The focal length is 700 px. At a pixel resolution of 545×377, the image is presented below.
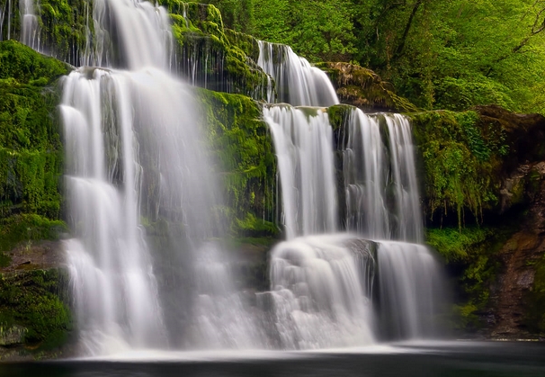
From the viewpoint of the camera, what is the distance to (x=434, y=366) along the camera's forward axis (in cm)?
1071

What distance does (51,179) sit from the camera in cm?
1208

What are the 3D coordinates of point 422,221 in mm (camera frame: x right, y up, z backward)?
(3724, -826, -17284)

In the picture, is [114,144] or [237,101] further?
[237,101]

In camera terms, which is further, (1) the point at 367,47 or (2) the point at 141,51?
(1) the point at 367,47

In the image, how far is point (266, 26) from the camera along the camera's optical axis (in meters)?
28.1

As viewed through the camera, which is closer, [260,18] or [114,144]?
[114,144]

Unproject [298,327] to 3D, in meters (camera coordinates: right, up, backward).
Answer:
(0.50, -2.68, -13.55)

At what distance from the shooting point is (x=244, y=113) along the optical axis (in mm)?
15808

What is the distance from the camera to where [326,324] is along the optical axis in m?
13.9

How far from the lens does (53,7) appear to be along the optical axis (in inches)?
630

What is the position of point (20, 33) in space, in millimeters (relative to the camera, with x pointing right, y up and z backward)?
(-5594, 3431, -15404)

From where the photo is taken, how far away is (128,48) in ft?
56.1

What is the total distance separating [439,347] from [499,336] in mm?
2877

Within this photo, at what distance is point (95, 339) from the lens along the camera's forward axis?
37.6ft

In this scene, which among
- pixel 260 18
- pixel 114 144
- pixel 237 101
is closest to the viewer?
pixel 114 144

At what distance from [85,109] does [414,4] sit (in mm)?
17903

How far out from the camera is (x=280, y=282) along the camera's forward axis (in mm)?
13900

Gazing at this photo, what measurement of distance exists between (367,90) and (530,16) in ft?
42.2

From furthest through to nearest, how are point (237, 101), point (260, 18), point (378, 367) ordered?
point (260, 18), point (237, 101), point (378, 367)

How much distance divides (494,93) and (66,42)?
17.8m

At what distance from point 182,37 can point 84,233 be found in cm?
738

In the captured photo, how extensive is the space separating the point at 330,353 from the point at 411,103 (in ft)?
47.2
